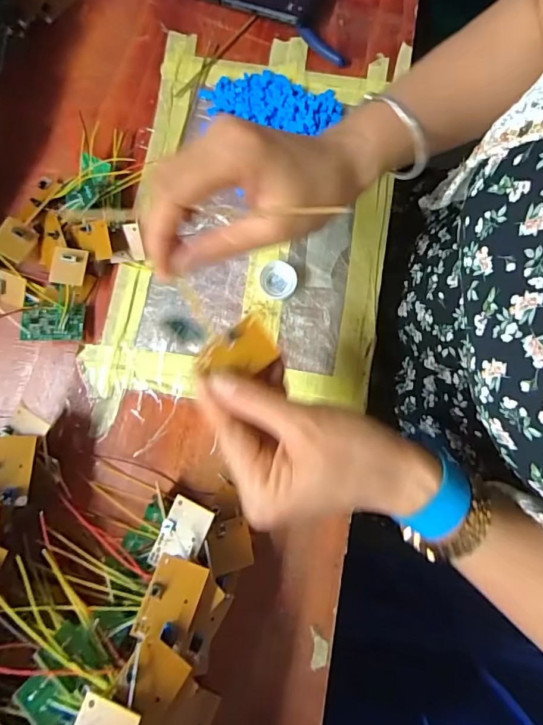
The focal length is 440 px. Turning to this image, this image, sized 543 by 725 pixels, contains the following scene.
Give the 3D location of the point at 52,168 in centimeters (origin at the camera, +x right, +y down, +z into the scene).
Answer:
(-19.8, -17.9, 38.7)

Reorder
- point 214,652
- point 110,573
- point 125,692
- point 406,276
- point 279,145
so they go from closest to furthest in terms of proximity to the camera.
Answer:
point 279,145
point 125,692
point 110,573
point 214,652
point 406,276

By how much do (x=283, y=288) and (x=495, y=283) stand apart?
0.572 feet

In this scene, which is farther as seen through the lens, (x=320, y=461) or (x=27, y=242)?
(x=27, y=242)

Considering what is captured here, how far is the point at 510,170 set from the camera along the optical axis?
0.211 m

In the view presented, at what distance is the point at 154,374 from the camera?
0.364 m

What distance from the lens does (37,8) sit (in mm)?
393

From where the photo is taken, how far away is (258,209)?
0.221 metres

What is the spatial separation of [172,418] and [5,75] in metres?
0.358

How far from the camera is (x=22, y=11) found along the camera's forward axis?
1.270 feet

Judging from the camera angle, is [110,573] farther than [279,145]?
Yes

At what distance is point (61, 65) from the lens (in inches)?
15.64

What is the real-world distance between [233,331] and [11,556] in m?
0.199

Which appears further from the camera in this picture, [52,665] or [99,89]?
[99,89]

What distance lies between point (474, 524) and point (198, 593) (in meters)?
0.166

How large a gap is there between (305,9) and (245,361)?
1.140 ft

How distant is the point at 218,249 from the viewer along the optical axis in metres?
0.230

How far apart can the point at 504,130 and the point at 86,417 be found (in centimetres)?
35.2

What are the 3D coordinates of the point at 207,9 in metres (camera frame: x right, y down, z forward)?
(-0.063, -0.348, 0.388)

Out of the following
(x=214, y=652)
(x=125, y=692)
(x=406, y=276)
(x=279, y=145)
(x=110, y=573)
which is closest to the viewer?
(x=279, y=145)

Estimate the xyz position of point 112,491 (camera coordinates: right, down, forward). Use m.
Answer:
(-0.120, 0.093, 0.361)

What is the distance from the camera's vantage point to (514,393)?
21.1cm

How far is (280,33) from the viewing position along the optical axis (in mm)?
384
